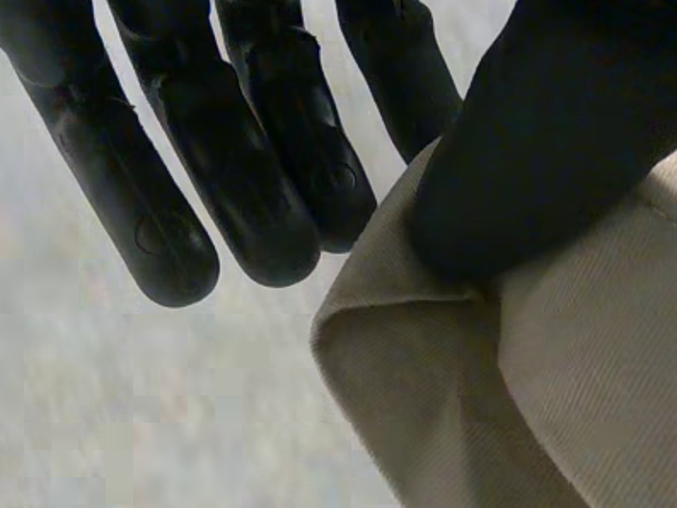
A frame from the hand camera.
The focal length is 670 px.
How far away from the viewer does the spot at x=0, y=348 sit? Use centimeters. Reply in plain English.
Maybe 59.4 centimeters.

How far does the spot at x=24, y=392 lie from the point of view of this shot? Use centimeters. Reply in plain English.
I'd estimate 59.7 centimeters.

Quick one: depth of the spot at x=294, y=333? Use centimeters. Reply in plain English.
I'd estimate 64.6 centimeters.

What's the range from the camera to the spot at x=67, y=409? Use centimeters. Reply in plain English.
Roughly 60.3 centimeters from the viewpoint.

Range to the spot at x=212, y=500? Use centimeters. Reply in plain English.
The depth is 62.5 centimeters.

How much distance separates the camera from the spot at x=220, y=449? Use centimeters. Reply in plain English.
62.8 centimeters from the camera.

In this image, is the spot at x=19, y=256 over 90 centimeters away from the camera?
Nope

